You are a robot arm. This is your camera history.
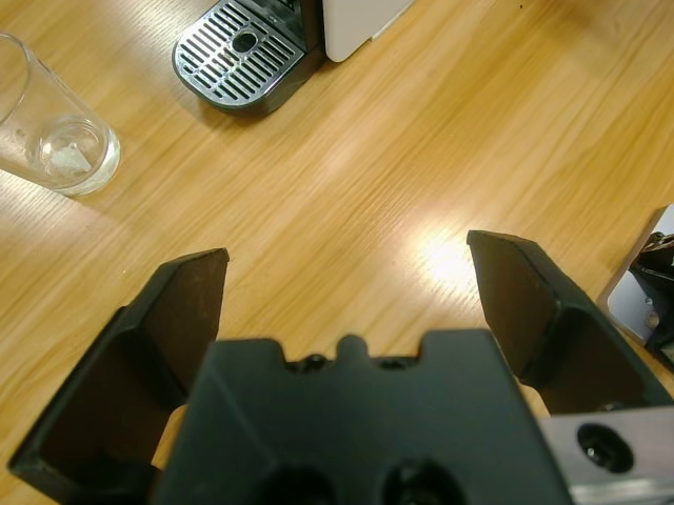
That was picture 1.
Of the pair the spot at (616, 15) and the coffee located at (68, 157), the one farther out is the spot at (616, 15).
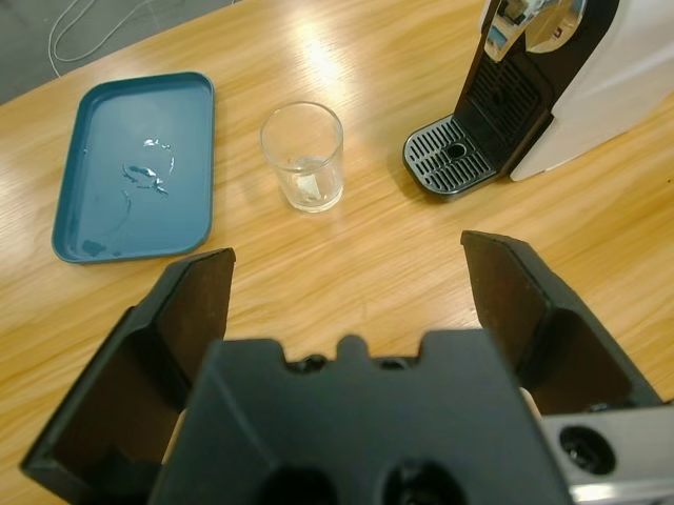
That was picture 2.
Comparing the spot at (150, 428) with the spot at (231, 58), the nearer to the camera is the spot at (150, 428).
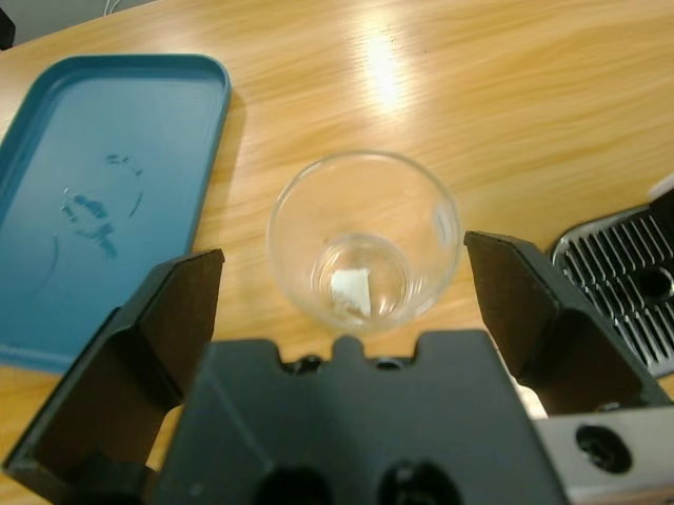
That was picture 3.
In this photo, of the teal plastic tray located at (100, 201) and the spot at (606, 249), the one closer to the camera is the spot at (606, 249).
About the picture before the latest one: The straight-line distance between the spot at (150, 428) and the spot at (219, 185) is 32.3 centimetres.
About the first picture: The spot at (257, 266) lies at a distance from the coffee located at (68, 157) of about 14.0 centimetres.
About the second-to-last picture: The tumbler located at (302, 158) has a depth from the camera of 35.4 centimetres.
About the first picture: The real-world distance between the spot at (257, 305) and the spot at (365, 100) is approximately 18.5 centimetres.
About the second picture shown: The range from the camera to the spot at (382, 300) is 31.0 centimetres.
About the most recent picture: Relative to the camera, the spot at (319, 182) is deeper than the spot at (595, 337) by 6.5 centimetres.
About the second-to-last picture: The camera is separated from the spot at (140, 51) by 41.3 centimetres.
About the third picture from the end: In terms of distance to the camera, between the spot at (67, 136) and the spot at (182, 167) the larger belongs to the spot at (182, 167).
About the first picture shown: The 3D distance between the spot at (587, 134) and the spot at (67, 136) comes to 38.0 centimetres.
